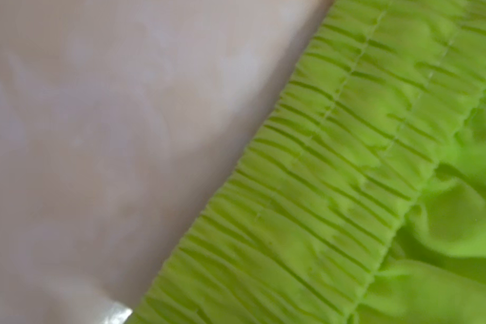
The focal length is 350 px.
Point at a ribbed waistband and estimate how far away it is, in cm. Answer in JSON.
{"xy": [265, 277], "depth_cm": 9.9}
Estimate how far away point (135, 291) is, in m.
0.11
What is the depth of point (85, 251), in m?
0.10
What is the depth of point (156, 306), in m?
0.10
